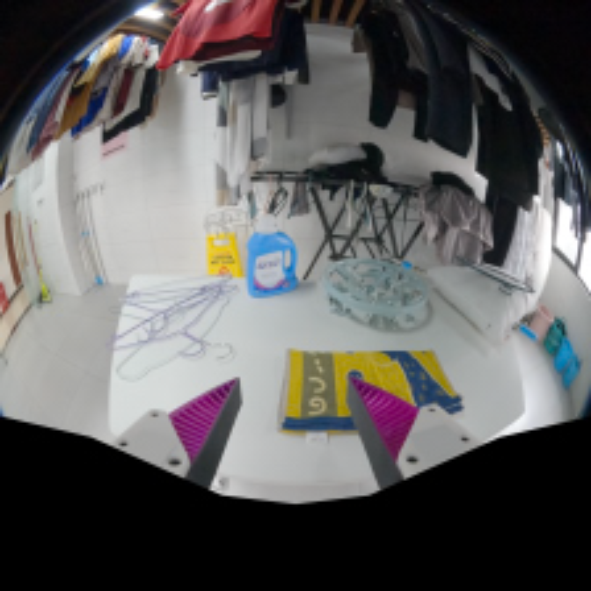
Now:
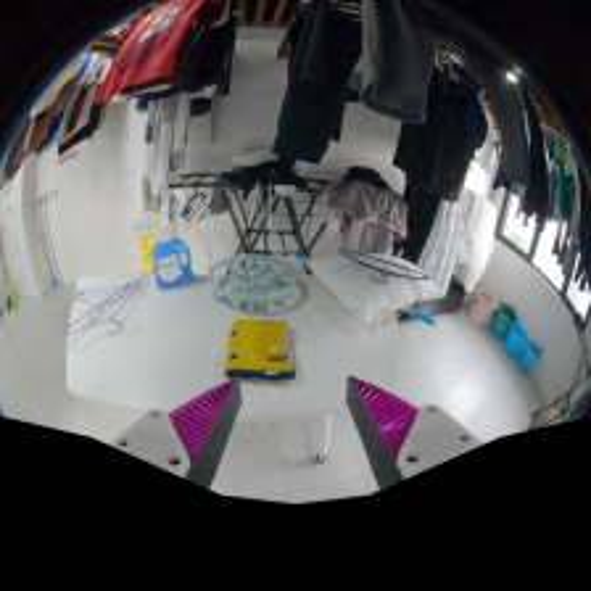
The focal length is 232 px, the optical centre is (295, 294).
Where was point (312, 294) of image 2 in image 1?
[437, 307]
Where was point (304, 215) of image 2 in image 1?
[388, 221]
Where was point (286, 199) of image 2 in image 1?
[381, 200]
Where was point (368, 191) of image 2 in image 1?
[459, 197]
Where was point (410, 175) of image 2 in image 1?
[492, 182]
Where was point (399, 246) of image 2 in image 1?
[483, 257]
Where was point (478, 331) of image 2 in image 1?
[537, 346]
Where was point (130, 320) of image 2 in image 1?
[215, 336]
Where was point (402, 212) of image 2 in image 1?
[488, 221]
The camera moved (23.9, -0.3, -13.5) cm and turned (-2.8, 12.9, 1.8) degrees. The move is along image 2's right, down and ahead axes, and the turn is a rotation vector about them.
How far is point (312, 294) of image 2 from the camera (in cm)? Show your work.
Match in image 1: (437, 307)
Lens distortion: too large to triangulate
Depth by eye ≈ 87.9 cm
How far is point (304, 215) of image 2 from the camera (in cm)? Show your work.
Match in image 1: (388, 221)
Lens distortion: too large to triangulate
Depth by eye ≈ 180.7 cm
